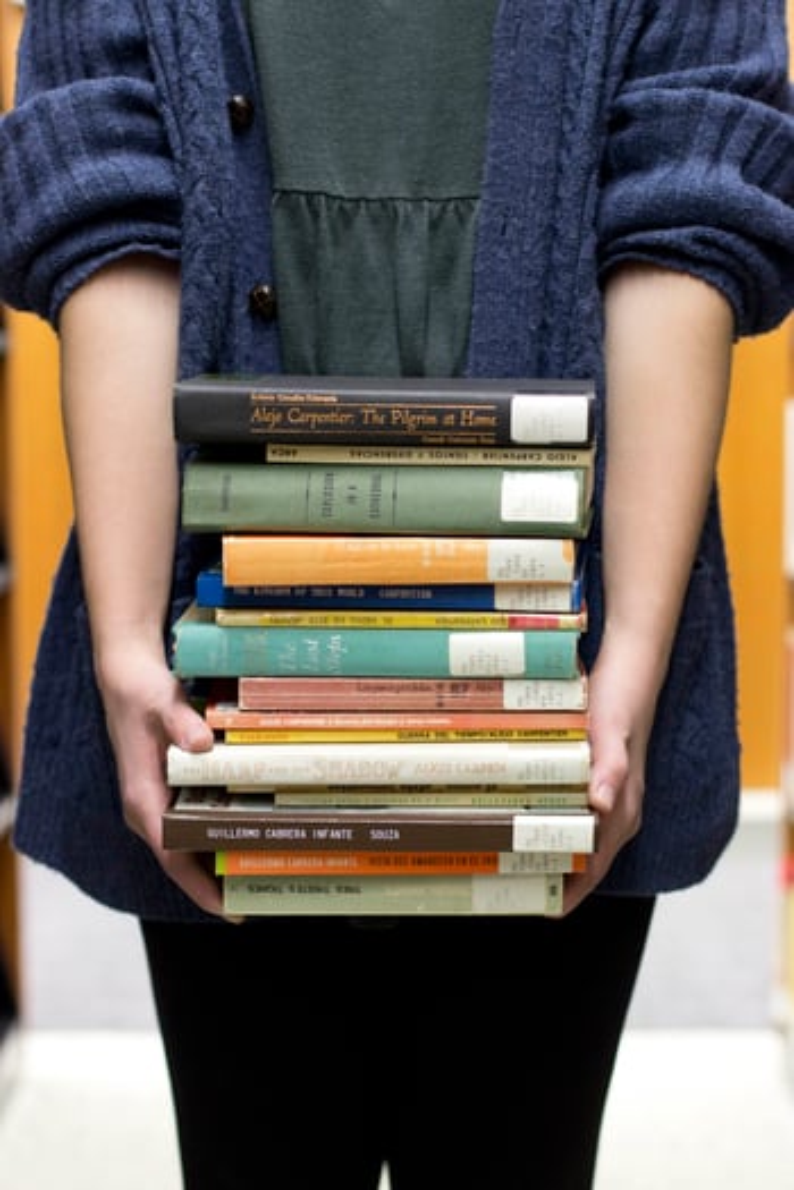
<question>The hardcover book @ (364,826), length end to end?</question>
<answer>23 cm</answer>
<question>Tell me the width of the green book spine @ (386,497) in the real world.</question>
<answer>3 cm</answer>
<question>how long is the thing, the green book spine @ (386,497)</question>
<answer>22 cm</answer>
